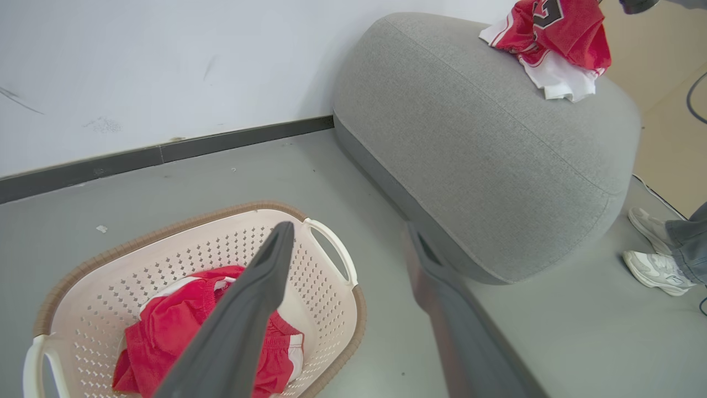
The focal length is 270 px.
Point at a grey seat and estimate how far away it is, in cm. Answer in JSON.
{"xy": [486, 155], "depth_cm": 41.8}
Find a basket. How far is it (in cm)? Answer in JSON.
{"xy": [326, 309], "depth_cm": 38.0}
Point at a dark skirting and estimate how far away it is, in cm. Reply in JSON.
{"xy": [166, 149], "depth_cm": 51.2}
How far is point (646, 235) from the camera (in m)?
1.048
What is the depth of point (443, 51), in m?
0.451
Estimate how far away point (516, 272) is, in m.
0.460
